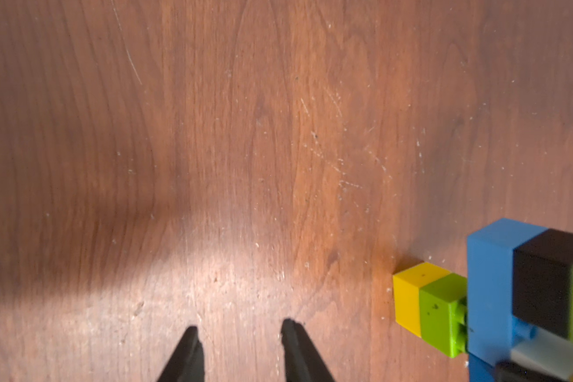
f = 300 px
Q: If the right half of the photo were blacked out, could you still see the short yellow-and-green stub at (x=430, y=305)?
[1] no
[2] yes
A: [1]
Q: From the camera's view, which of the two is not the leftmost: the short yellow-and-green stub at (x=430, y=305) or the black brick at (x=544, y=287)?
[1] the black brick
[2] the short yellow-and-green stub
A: [1]
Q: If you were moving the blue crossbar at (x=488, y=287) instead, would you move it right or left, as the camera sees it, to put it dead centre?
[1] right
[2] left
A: [2]
